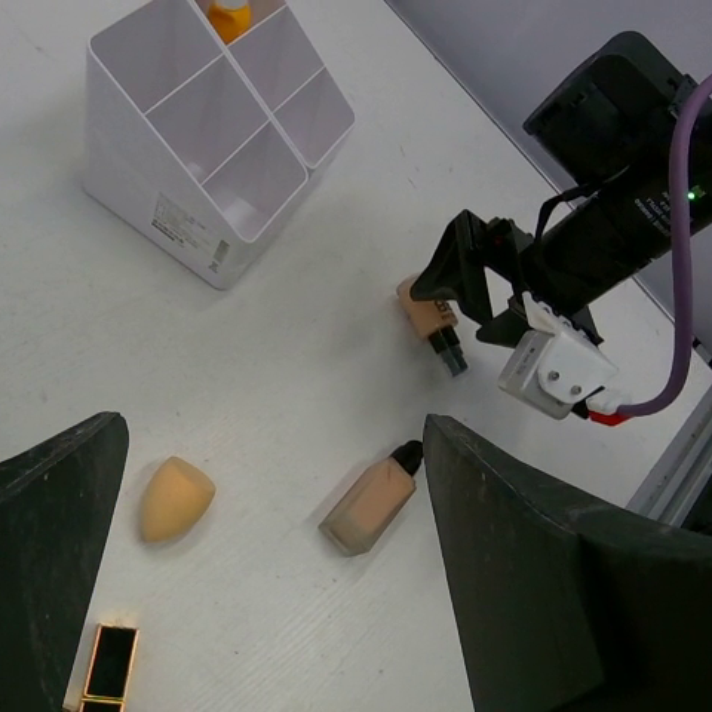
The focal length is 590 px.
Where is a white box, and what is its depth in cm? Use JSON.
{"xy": [212, 137], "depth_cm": 46.9}
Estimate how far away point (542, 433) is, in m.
0.528
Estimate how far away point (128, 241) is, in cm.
45.7
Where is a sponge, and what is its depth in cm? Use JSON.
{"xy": [180, 490], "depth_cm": 35.8}
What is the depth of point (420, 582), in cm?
42.6
